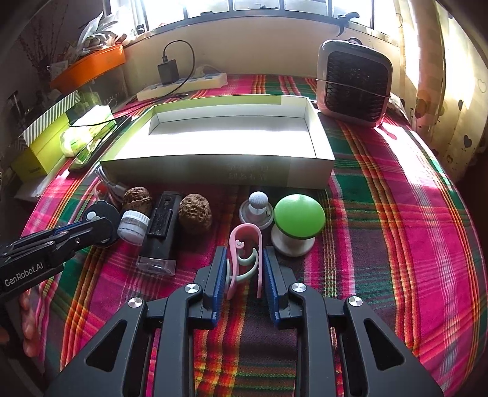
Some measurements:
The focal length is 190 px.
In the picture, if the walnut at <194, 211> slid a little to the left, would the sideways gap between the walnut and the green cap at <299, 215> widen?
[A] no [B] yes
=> B
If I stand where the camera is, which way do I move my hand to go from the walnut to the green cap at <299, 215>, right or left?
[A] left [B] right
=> B
